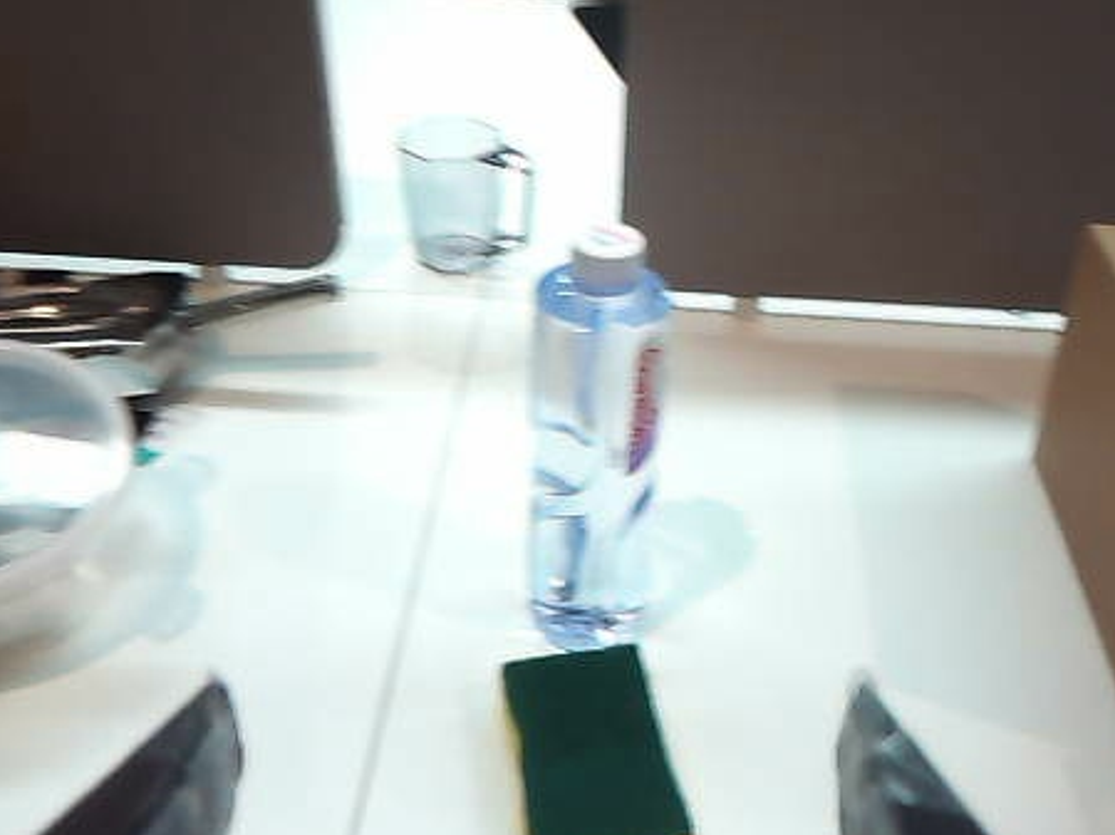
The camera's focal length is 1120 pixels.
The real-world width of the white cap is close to 3.1 centimeters.
